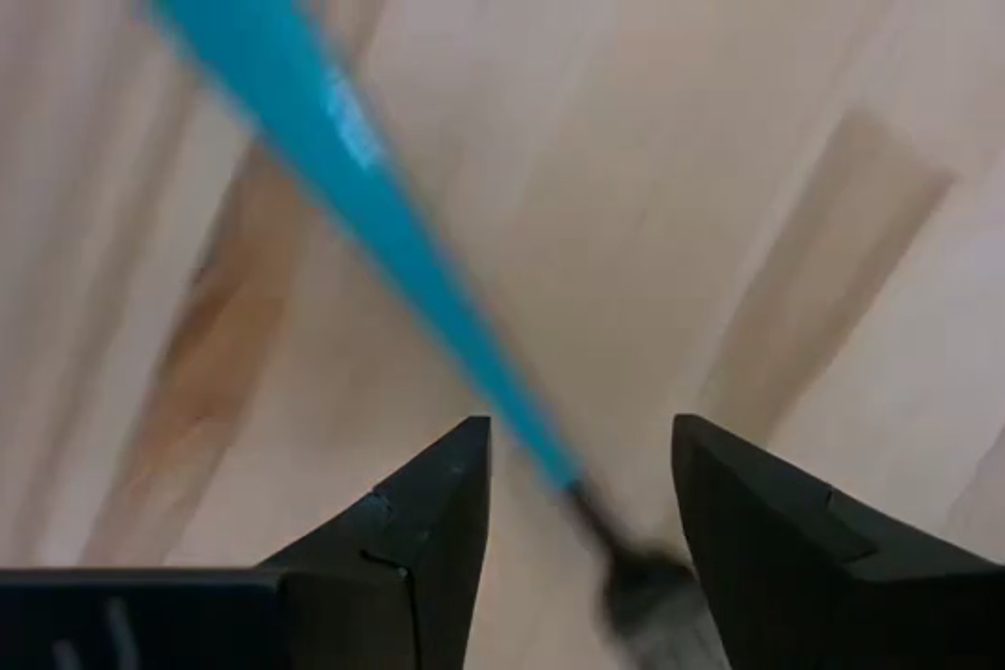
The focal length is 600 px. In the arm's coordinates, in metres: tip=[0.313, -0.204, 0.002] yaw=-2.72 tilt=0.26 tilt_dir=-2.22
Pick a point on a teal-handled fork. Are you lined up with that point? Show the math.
Teal-handled fork: at (361, 168)
Spot straight below the gripper: (566, 419)
Error right in the image ~ -0.037 m
Error up in the image ~ 0.049 m
Image right, in the arm's axes = (cos(yaw), sin(yaw)) = (cos(-2.72), sin(-2.72)) = (-0.912, -0.409)
Image up, in the arm's axes = (-sin(yaw), cos(yaw)) = (0.409, -0.912)
Move = error right * image right + error up * image up = -0.037 * (-0.912, -0.409) + 0.049 * (0.409, -0.912) = (0.054, -0.030) m
New position = tip + move = (0.313, -0.204) + (0.054, -0.030) = (0.367, -0.234) m
Length of the move = sqrt(0.054**2 + (-0.030)**2) = 0.062 m
Lined up (within 0.02 m)? 0.062 >= 0.02, so no
